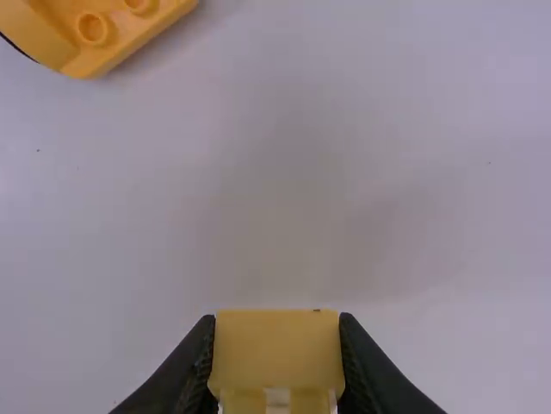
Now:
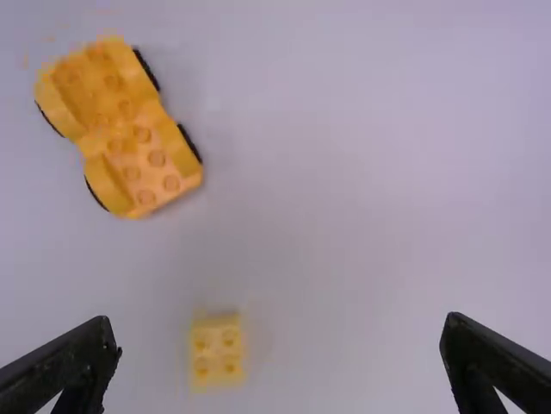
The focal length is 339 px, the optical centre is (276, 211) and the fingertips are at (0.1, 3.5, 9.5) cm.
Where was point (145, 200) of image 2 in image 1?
[97, 36]
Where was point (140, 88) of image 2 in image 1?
out of view
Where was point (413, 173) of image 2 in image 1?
out of view
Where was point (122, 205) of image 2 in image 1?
[56, 47]
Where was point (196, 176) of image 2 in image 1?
out of view
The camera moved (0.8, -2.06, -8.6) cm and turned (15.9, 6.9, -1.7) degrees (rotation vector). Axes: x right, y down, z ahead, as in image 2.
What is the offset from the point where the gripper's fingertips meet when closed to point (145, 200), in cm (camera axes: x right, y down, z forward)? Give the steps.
Same point in image 1: (97, 36)
Lens distortion: small
With the camera's turn undone = (97, 36) rotated by (-15.9, -6.9, 1.7) degrees = (67, 130)
Parallax in x = 67 - 145 = -78 px
Pixels from centre = 67 - 276 = -209 px
Depth = (focal length * move right - pixels from centre * move ahead) / parallax = (339 * 0.8 - (-209) * (-8.6)) / (-78) = (271.2 - 1797.4) / (-78) = -1526.2 / (-78) = 19.6 cm
Right of the camera = (x - centre x) * depth / focal length = (145 - 276) * 19.6 / 339 = -7.6 cm
Down from the camera = (y - centre y) * depth / focal length = (200 - 211) * 19.6 / 339 = -0.6 cm
From the fingertips = (right, down, depth) - fingertips = (-7.6, -0.6, 19.6) - (0.1, 3.5, 9.5) = (-7.7, -4.1, 10.1) cm
Is that point where the fingertips would close? no
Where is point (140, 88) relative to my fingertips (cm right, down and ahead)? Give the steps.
Same point in image 1: out of view, so can't triangulate
Depth ~ 18.3 cm
Right of the camera = (x - centre x) * depth / focal length = (140 - 276) * 18.3 / 339 = -7.3 cm
Down from the camera = (y - centre y) * depth / focal length = (88 - 211) * 18.3 / 339 = -6.6 cm
From the fingertips = (right, down, depth) - fingertips = (-7.3, -6.6, 18.3) - (0.1, 3.5, 9.5) = (-7.4, -10.1, 8.8) cm
Is that point where the fingertips would close? no
